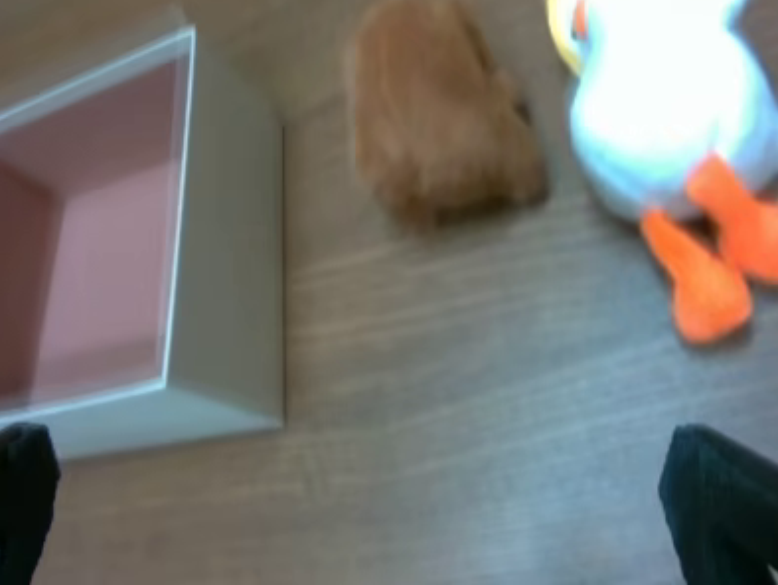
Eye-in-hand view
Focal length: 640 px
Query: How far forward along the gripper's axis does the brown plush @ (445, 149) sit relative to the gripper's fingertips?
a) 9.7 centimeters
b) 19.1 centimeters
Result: b
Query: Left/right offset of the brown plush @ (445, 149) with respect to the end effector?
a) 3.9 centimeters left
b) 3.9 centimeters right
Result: b
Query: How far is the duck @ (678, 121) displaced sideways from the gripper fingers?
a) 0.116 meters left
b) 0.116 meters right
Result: b
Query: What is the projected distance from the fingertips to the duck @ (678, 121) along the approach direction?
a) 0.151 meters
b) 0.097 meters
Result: a
